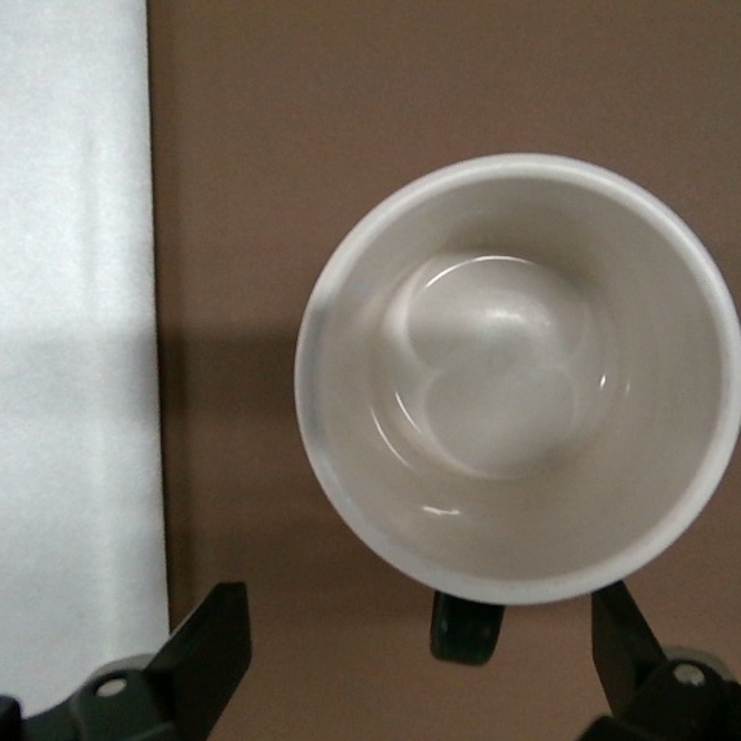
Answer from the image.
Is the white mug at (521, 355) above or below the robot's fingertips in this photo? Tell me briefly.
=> In the photo, the white mug at (521, 355) is above the robot's fingertips.
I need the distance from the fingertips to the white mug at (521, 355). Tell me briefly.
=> Around 85 millimetres, I'd say.
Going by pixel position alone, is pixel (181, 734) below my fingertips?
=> Yes.
